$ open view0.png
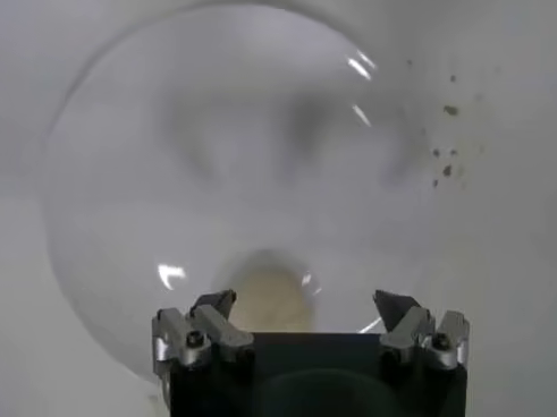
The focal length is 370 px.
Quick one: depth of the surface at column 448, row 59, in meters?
Roughly 0.335 m.
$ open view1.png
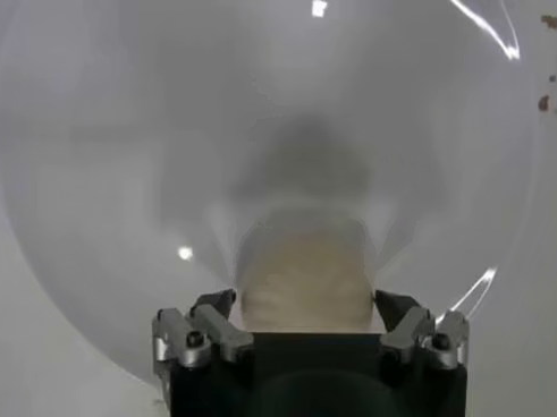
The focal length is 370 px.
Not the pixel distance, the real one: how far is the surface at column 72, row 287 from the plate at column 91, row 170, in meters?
Roughly 0.071 m.
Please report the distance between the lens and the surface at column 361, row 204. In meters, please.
Roughly 0.243 m.
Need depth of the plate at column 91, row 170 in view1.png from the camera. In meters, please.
Roughly 0.217 m.
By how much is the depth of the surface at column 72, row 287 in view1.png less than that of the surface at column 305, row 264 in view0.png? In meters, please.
0.102 m.
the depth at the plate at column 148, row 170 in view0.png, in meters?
Roughly 0.305 m.
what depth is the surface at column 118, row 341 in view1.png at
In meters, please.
Roughly 0.232 m.
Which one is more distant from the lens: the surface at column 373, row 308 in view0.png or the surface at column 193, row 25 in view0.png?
The surface at column 373, row 308 in view0.png.
